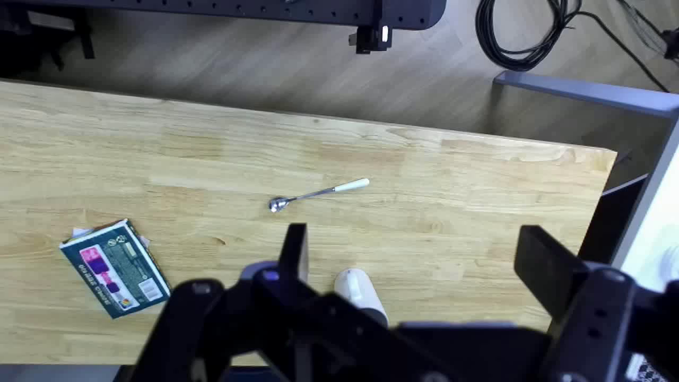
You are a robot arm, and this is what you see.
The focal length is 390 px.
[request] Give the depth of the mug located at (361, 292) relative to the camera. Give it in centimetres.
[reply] Roughly 64.5 cm.
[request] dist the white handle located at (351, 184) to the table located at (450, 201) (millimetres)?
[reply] Roughly 188 mm.
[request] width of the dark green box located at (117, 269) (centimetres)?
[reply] Roughly 12.0 cm.
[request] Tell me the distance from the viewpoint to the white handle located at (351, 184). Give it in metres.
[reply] Roughly 0.670 m.
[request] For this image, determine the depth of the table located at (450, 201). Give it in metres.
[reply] Roughly 0.710 m.
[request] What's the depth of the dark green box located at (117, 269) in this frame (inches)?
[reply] Roughly 25.6 in.
